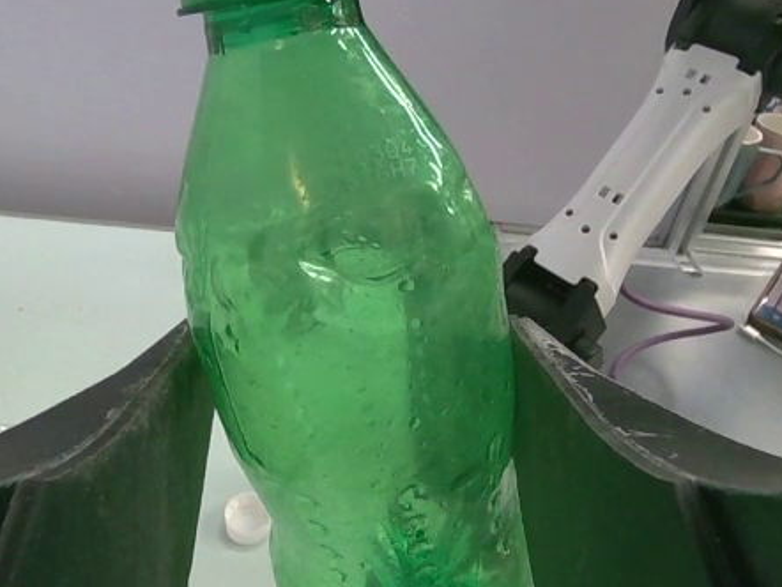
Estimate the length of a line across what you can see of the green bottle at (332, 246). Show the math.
Physical size ~ 5.2 cm
Endpoints: (185, 267), (488, 225)
Size in the image = sqrt((488 - 185)**2 + (267 - 225)**2) = 306 px
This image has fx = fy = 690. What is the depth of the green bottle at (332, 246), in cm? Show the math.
Depth = focal length * physical size / size in the image = 690 * 5.2 / 306 = 11.7 cm
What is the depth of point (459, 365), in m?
0.12
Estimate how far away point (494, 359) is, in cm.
12.5
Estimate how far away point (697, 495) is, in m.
0.06
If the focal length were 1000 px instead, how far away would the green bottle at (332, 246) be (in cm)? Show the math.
Depth = focal length * physical size / size in the image = 1000 * 5.2 / 306 = 17.0 cm
